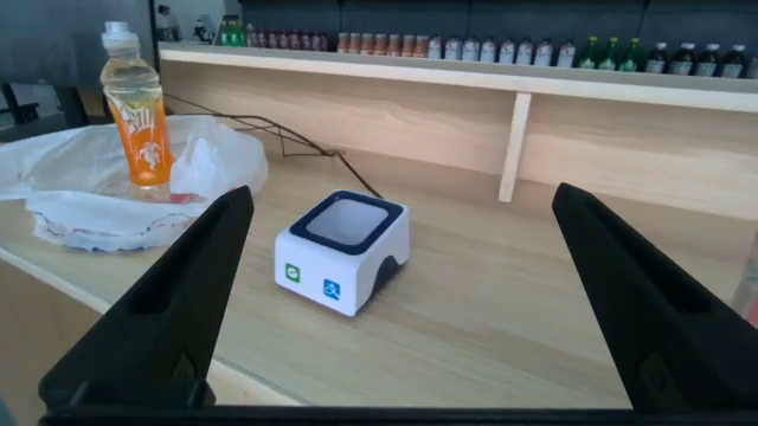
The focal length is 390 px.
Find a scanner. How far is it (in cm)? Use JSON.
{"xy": [344, 252], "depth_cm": 33.4}
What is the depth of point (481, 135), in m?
0.631
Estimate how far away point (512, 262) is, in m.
0.425
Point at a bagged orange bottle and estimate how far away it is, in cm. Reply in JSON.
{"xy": [136, 111], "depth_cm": 51.2}
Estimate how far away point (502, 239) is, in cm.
46.5
